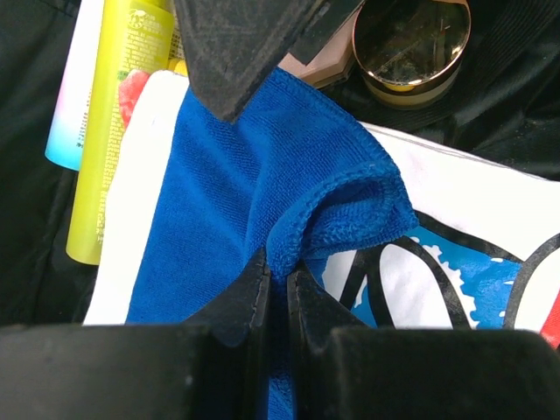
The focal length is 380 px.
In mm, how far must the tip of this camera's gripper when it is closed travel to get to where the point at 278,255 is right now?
28

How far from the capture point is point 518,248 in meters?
0.163

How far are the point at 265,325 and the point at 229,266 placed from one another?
0.349ft

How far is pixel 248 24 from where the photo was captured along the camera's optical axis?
3.22 inches

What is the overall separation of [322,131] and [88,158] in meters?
0.168

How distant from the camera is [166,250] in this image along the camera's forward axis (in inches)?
7.79

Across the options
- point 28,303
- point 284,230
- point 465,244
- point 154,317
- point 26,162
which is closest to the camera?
point 284,230

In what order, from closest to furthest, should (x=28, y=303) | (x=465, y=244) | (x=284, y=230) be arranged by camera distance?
(x=284, y=230) < (x=465, y=244) < (x=28, y=303)

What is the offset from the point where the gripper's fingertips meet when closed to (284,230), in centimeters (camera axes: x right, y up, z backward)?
(0.2, 1.3, 2.8)

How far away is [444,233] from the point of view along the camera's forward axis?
177 millimetres

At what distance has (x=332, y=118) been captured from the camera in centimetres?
13.8

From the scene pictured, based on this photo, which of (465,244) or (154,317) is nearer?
(465,244)

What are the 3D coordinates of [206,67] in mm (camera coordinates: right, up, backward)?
(-17, 33, -89)

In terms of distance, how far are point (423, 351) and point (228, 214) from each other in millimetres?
157

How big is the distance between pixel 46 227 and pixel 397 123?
0.275 meters

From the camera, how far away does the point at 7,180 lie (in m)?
0.266

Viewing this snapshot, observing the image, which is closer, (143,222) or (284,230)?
(284,230)

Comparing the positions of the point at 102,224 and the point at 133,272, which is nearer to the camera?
the point at 133,272

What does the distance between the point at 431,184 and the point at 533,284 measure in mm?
61

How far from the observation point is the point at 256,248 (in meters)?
0.144

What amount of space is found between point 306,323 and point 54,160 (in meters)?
0.248

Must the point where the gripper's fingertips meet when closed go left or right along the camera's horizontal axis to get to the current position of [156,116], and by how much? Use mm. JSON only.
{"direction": "left", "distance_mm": 63}

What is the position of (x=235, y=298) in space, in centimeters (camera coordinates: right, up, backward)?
(-1.1, -2.2, -9.4)

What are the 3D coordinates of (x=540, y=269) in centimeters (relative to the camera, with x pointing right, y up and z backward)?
(11.2, -2.6, -15.9)

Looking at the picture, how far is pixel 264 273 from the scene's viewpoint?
11.6 cm

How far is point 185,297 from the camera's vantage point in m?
0.196

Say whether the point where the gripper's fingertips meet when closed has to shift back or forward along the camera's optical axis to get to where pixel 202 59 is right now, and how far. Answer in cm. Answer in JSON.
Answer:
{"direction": "back", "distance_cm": 6.1}
